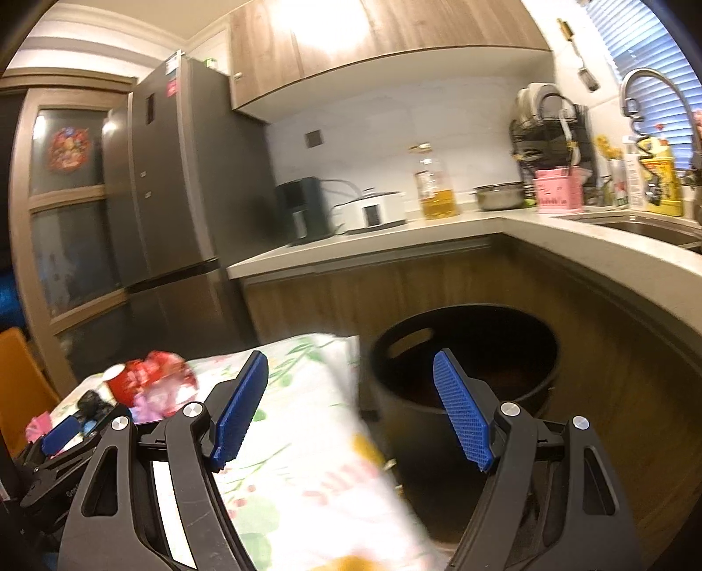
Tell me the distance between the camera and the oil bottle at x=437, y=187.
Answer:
The camera is 41.3in from the oil bottle at x=437, y=187.
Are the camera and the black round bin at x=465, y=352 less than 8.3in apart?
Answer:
no
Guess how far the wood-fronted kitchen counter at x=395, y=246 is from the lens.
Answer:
32.3in, roughly.
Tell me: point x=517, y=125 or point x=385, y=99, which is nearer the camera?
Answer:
Point x=517, y=125 is in front.
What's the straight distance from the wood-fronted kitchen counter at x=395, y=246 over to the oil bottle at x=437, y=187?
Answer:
17.2in or so.
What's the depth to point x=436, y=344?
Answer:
Point x=436, y=344 sits about 15.3in away.
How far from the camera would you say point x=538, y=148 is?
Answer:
Looks like 39.3in.
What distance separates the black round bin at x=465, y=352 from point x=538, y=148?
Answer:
Close to 50.7in.
